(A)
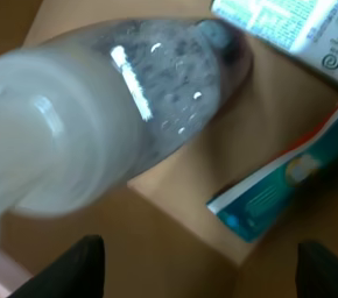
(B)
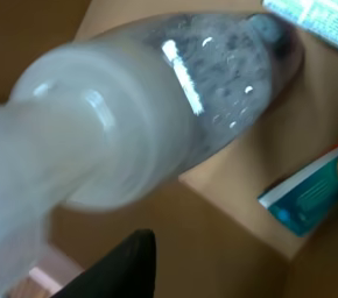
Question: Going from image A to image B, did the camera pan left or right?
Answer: Left

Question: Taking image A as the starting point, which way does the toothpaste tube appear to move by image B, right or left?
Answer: Right

